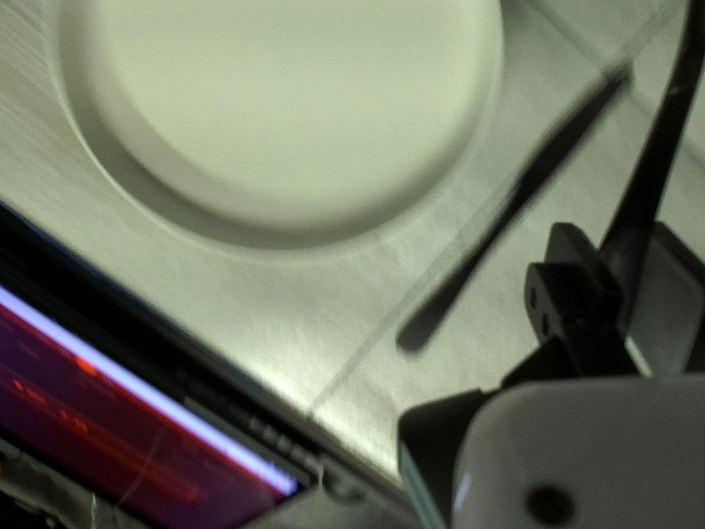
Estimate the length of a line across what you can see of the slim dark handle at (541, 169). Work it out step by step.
Real span ≈ 23.6 cm
Edge pixels: (403, 348), (623, 65)
Span in the image = √((623 - 403)² + (348 - 65)²) = 358 px
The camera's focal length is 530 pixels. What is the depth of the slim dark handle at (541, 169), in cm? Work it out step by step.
Distance = focal length · real span / span in the image = 530 · 23.6 / 358 = 34.9 cm
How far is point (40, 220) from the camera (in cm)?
33.0
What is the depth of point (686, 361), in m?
0.13
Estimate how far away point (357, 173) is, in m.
0.34
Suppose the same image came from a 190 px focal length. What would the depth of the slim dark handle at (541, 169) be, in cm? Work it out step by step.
Distance = focal length · real span / span in the image = 190 · 23.6 / 358 = 12.5 cm
